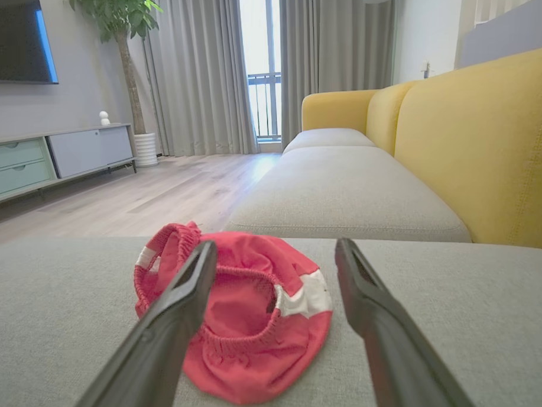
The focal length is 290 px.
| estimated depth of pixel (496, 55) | 46.3 in |
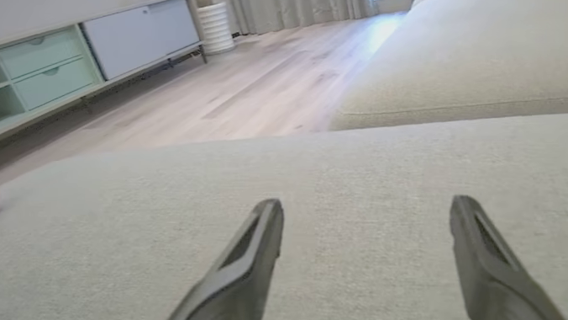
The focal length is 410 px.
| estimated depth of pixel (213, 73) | 114.2 in |
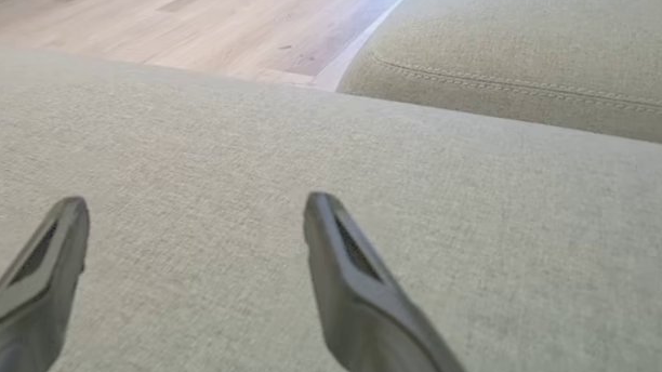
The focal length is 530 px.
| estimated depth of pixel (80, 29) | 61.9 in |
